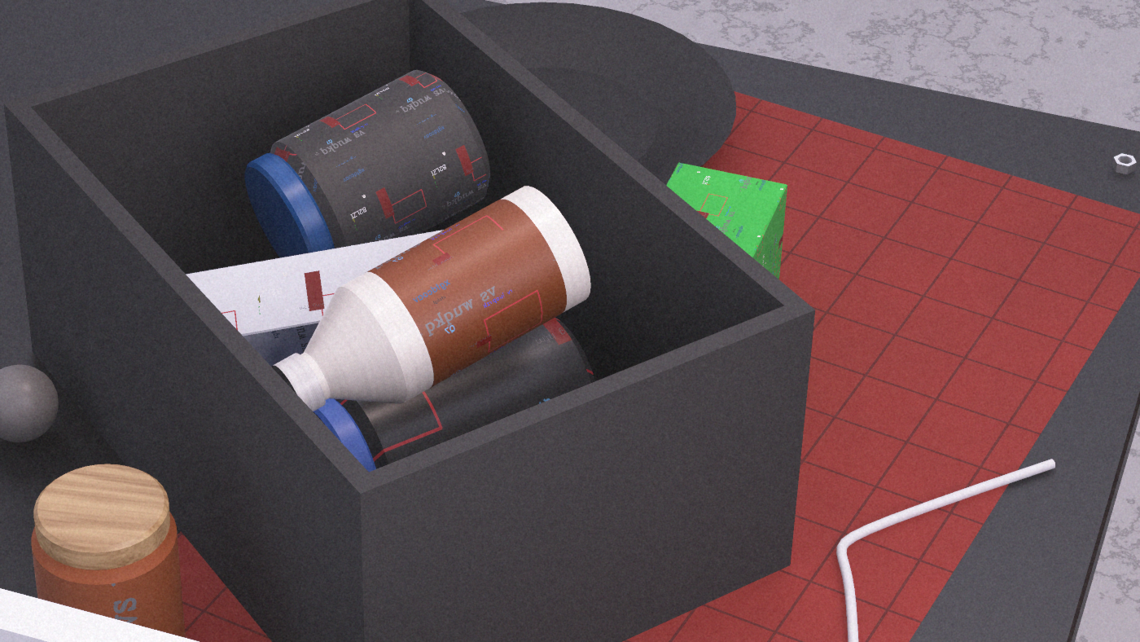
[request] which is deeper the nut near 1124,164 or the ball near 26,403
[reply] Looks like the nut.
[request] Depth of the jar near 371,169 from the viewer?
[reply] It's roughly 1.50 meters from the lens.
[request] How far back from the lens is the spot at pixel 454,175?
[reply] Its depth is about 1.52 meters.
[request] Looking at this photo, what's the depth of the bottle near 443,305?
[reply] About 1.39 meters.
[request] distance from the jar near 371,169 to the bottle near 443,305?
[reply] Just about 0.14 meters.
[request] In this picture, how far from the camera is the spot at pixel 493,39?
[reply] I'd estimate 1.87 meters.
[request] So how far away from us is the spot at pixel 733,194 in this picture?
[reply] It's about 1.62 meters away.
